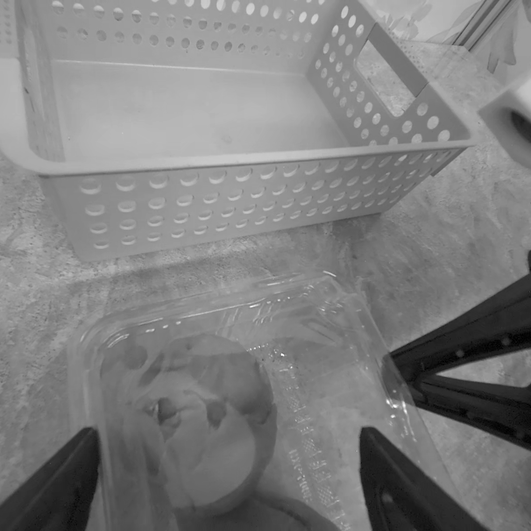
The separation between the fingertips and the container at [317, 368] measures one hundred seventeen millimetres.
